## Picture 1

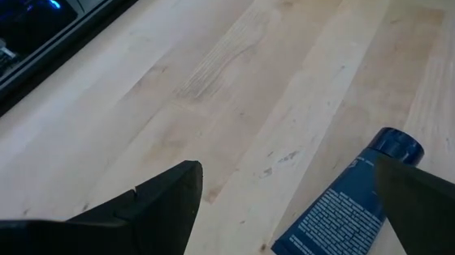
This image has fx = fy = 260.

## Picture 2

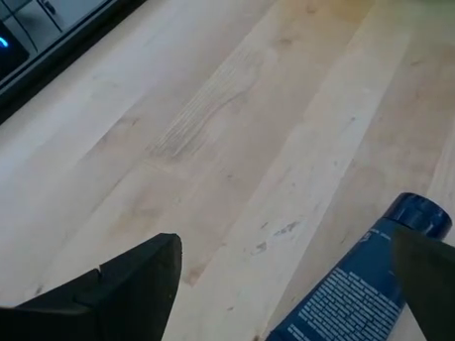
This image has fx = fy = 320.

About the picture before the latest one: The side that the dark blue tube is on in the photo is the right.
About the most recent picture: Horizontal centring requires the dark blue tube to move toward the left.
